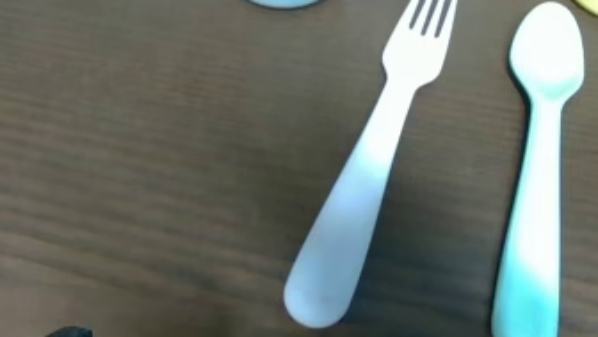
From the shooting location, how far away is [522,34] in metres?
0.249

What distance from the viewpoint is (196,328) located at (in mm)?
191

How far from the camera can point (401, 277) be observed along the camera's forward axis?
0.200 metres

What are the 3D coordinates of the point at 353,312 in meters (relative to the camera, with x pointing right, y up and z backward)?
(0.019, -0.048, -0.194)

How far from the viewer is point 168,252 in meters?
0.204

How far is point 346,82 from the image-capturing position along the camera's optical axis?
0.243 m

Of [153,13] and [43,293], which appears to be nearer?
[43,293]

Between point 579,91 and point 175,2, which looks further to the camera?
point 175,2

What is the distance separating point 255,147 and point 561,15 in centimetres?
15.2

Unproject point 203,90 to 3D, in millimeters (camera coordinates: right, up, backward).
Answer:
(-38, 32, -240)

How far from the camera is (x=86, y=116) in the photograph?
0.762ft

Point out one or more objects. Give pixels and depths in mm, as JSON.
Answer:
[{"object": "white fork", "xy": [369, 173], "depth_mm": 217}, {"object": "pale blue spoon", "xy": [534, 173], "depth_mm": 215}]

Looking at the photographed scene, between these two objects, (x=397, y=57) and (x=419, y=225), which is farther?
(x=397, y=57)

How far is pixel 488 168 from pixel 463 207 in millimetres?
21

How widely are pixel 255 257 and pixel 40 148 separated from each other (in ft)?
0.300

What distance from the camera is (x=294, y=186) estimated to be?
21.8cm

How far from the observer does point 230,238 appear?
8.15 inches

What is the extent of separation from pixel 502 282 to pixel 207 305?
10.0cm
